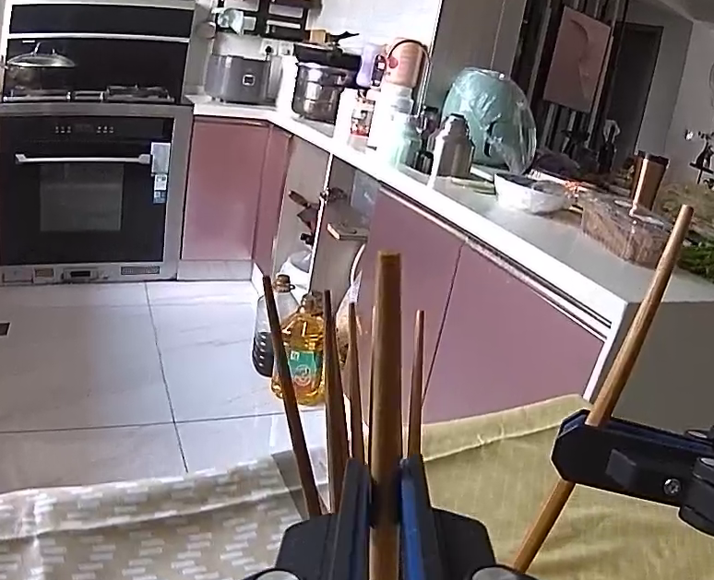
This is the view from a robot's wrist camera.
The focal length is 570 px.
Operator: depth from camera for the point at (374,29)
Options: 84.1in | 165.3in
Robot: 84.1in
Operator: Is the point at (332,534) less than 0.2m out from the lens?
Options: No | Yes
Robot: Yes
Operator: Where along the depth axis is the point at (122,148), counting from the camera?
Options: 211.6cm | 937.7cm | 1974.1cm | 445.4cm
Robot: 211.6cm
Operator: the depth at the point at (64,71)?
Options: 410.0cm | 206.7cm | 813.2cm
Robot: 206.7cm
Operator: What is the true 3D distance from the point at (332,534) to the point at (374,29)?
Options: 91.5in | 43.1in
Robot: 91.5in
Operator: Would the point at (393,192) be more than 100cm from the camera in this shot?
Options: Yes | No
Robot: Yes
